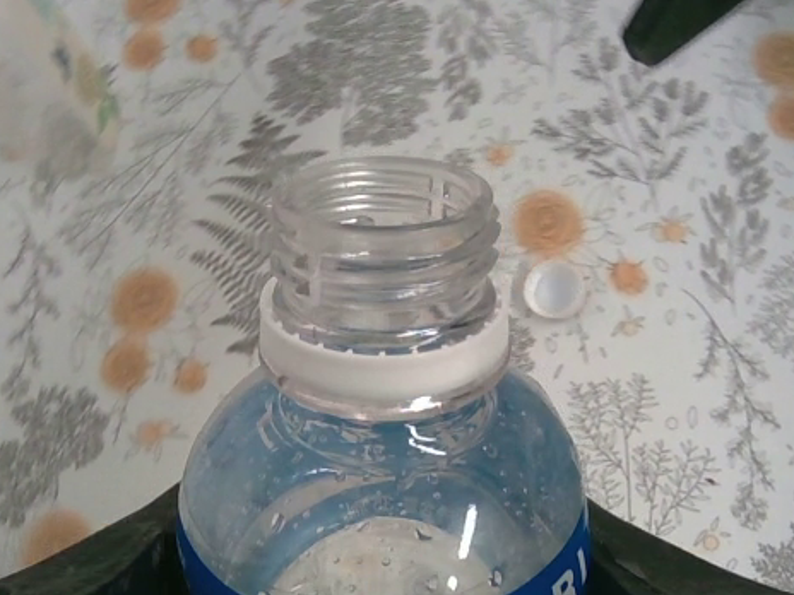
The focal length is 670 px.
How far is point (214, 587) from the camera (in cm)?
8.7
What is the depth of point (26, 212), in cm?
41.3
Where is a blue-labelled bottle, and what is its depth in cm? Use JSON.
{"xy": [399, 594], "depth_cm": 7.9}
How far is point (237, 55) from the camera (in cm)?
43.0
